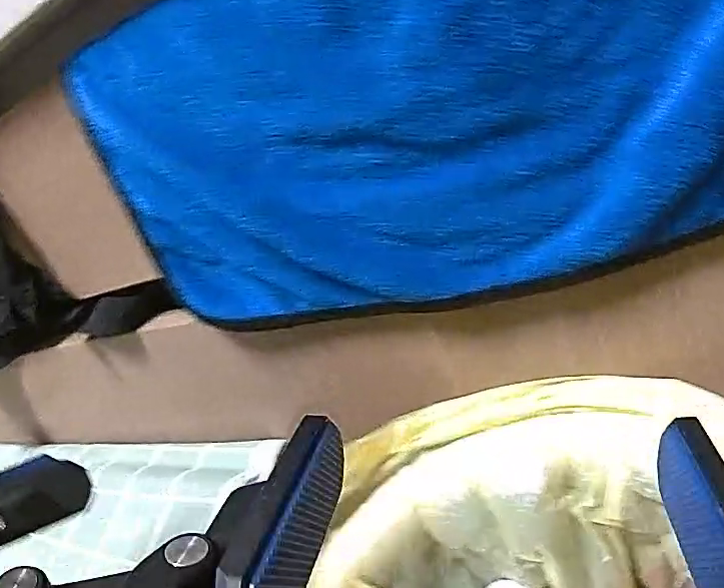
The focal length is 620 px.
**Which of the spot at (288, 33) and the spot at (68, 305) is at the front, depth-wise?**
the spot at (288, 33)

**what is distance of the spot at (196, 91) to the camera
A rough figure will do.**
~25 cm

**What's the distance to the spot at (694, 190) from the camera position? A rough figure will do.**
~20 cm

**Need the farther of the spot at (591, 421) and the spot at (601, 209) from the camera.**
the spot at (591, 421)

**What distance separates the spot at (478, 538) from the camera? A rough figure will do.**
~29 cm

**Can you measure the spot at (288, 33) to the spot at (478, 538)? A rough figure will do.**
~25 cm

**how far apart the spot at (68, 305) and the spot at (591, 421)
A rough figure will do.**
~32 cm

